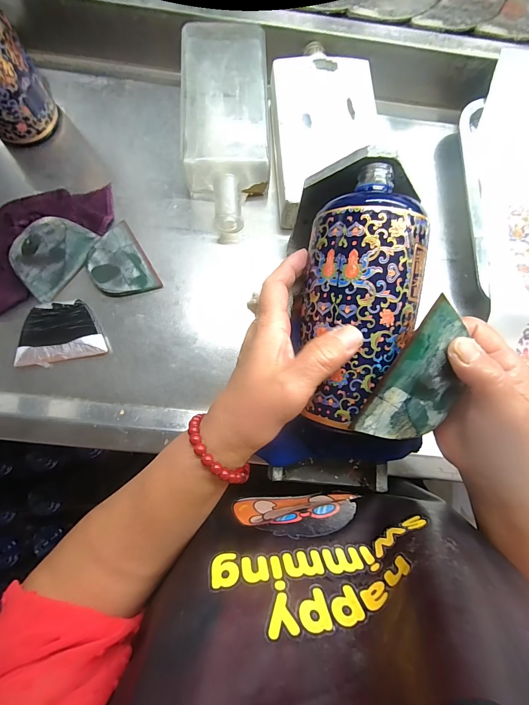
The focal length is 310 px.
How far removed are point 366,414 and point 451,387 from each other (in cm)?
6.1

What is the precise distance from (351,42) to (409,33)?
66 mm

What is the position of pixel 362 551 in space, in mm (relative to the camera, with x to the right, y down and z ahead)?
(68, 138, 218)

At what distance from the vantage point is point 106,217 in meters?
0.338

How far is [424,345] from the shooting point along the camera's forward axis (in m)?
0.197

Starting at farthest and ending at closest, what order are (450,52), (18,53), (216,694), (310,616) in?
(450,52) > (18,53) > (310,616) > (216,694)

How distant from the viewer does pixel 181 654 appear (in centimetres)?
16.1

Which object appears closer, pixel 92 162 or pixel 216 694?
pixel 216 694

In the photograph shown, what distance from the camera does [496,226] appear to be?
0.349 meters

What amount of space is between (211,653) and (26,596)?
0.151 m

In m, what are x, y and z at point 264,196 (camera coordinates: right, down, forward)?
(0.000, -0.178, 0.359)

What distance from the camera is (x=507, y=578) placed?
200mm

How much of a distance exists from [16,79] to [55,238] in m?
0.146

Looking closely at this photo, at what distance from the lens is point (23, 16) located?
0.379 meters

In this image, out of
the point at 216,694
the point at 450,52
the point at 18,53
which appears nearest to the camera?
the point at 216,694

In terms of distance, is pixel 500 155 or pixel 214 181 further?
pixel 500 155

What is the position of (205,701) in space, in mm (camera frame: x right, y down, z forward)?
(-27, 158, 142)

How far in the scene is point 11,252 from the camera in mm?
300

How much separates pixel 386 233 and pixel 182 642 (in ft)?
0.853

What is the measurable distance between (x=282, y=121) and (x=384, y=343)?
262mm

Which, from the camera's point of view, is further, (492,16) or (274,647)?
(492,16)

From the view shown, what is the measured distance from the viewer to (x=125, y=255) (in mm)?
330

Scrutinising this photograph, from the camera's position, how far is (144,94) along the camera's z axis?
14.57 inches
